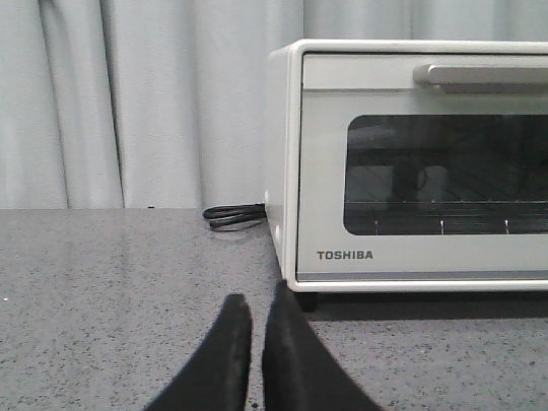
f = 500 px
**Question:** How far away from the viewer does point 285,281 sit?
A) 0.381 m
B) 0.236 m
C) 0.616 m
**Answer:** A

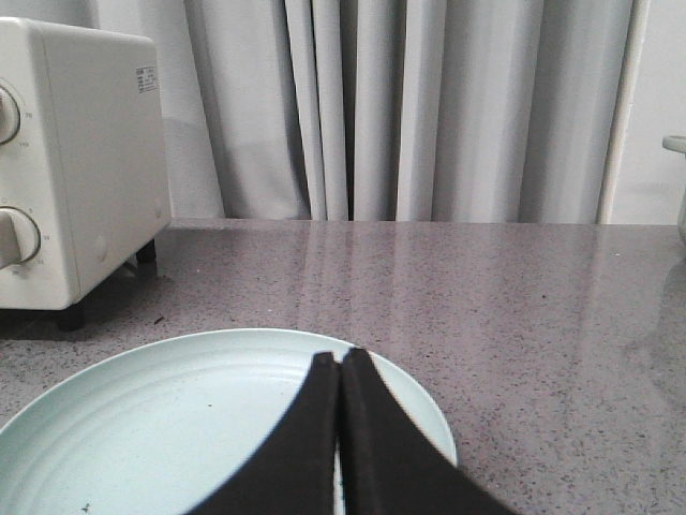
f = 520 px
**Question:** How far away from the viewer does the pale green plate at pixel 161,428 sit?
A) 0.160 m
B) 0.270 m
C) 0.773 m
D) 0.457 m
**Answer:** B

